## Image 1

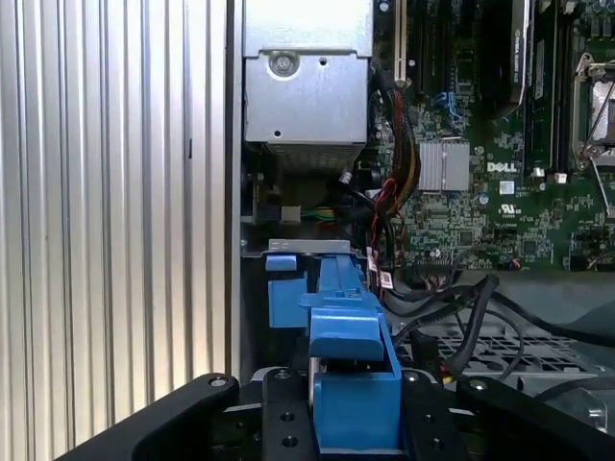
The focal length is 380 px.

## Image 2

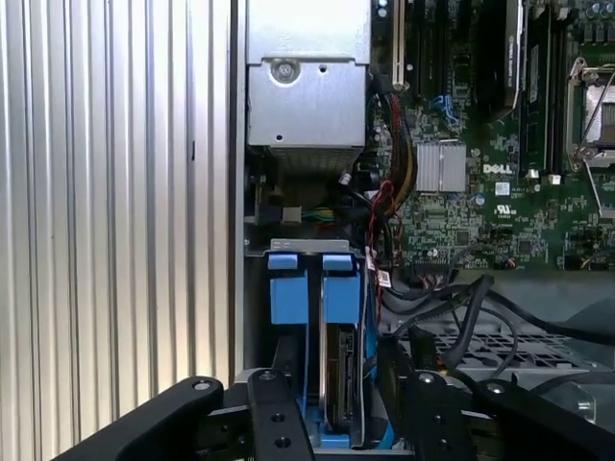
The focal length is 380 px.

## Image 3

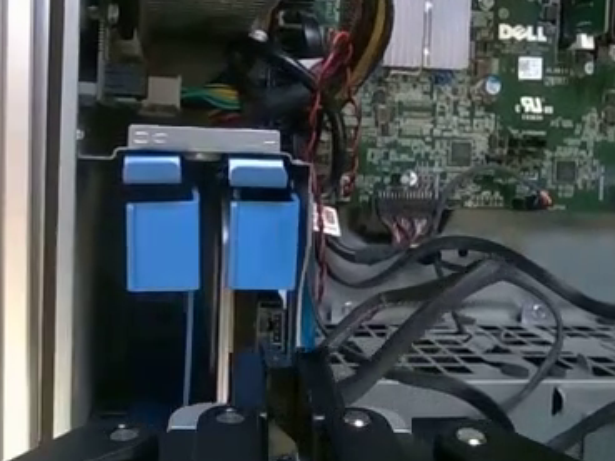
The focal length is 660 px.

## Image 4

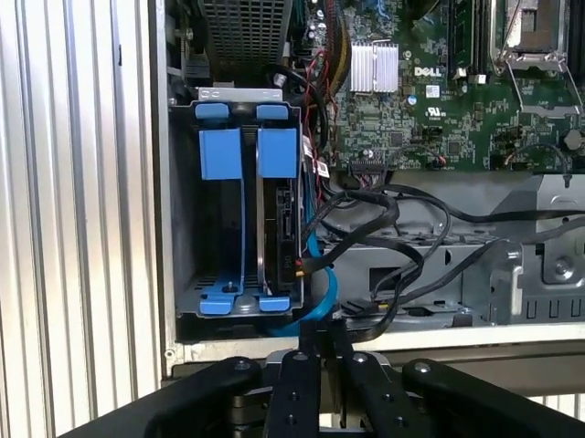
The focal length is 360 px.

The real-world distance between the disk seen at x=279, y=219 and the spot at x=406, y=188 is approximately nineteen centimetres.
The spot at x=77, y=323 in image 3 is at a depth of eighteen centimetres.
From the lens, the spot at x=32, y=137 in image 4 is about thirty-two centimetres away.
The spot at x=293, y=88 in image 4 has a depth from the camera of twenty-eight centimetres.
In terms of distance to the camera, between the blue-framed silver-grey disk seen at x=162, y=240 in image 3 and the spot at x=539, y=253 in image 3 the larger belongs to the spot at x=539, y=253 in image 3.
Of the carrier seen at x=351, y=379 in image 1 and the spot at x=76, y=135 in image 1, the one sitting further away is the spot at x=76, y=135 in image 1.
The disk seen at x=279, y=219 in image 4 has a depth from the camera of twenty centimetres.
